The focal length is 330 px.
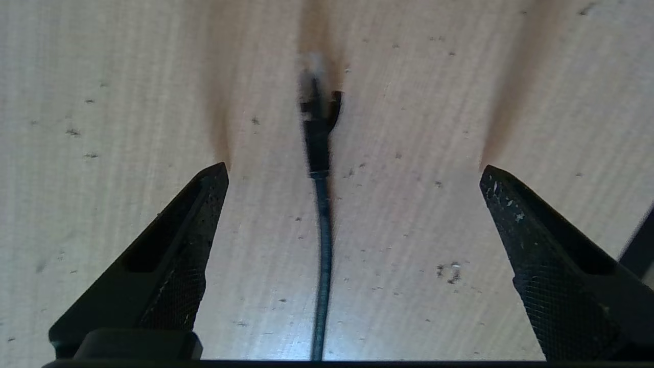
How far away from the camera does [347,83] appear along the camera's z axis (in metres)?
0.124

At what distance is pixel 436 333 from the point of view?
16.3cm

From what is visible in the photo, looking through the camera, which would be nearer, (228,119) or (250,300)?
(228,119)

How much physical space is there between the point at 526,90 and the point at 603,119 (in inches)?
1.34

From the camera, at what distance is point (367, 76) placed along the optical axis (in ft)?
0.405

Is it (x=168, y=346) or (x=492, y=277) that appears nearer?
(x=168, y=346)

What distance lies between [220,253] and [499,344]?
0.143 metres

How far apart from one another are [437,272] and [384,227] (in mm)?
34

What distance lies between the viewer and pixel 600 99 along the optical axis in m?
0.126

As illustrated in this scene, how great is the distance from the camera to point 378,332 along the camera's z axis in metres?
0.163

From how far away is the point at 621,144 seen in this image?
0.132 metres

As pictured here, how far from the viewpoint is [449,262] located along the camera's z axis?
150 mm

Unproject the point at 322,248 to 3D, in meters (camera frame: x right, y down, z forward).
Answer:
(-0.002, 0.026, 0.145)

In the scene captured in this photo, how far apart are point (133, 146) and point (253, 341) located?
0.347ft

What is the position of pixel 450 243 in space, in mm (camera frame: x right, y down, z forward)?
(54, 24, 147)

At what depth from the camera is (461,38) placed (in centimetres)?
11.9

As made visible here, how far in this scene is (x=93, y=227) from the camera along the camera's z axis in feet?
0.472

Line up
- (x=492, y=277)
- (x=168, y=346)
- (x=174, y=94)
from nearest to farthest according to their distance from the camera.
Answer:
(x=168, y=346) < (x=174, y=94) < (x=492, y=277)

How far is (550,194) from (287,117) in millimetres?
114

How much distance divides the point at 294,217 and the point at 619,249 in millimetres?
145

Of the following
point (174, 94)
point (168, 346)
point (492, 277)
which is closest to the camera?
point (168, 346)

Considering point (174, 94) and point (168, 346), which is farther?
point (174, 94)

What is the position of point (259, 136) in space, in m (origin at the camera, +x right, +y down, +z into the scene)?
(-0.027, -0.020, 0.131)
